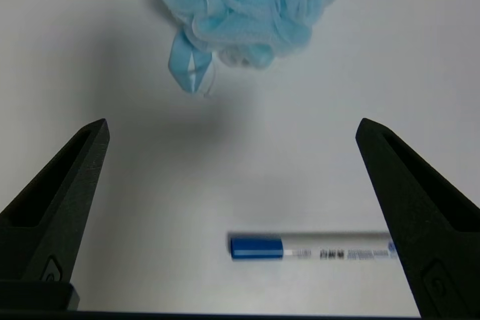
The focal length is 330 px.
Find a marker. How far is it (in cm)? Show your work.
Position in the image: (323, 247)
Endpoints: (313, 233), (313, 260)
Size in the image = 260 - 233 = 27 px
True size ~ 2.2 cm
Depth = focal length * true size / size in the image = 330 * 2.2 / 27 = 26.9 cm
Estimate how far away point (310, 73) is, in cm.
29.3
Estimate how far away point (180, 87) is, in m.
0.285
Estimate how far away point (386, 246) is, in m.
0.271
